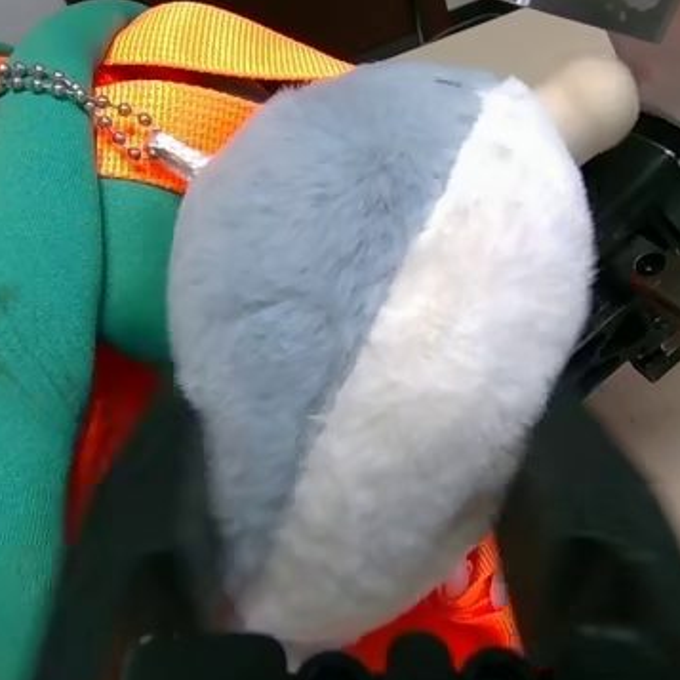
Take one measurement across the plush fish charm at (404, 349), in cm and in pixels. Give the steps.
True span: about 5.1 cm
Edge pixels: (168, 290), (553, 386)
Span in pixels = sqrt((553 - 168)^2 + (386 - 290)^2) = 397 px
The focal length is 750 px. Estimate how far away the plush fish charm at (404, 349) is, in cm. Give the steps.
Distance from the camera = focal length * true span / span in pixels = 750 * 5.1 / 397 = 9.6 cm
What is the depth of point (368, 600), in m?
0.095
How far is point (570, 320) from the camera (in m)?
0.097
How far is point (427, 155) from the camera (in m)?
0.093
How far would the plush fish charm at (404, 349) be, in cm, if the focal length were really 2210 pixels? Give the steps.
Distance from the camera = focal length * true span / span in pixels = 2210 * 5.1 / 397 = 28.4 cm
